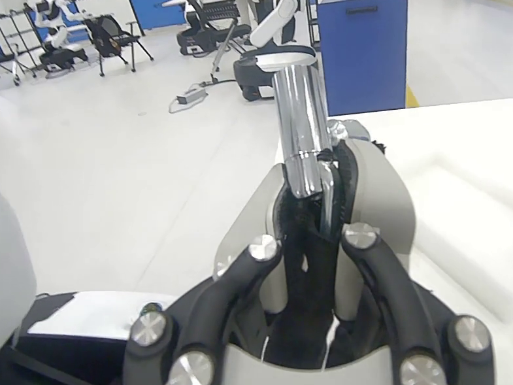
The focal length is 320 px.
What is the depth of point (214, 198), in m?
1.789
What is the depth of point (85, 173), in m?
2.222
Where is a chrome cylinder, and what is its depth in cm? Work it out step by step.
Location: (300, 99)
Endpoints: (280, 134), (327, 127)
Size in pixels = √((327 − 280)² + (134 − 127)²) = 48 px
Actual size ≈ 1.8 cm
Distance from the camera = focal length × actual size ÷ size in pixels = 320 × 1.8 ÷ 48 = 12.0 cm
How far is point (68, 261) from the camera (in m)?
1.521
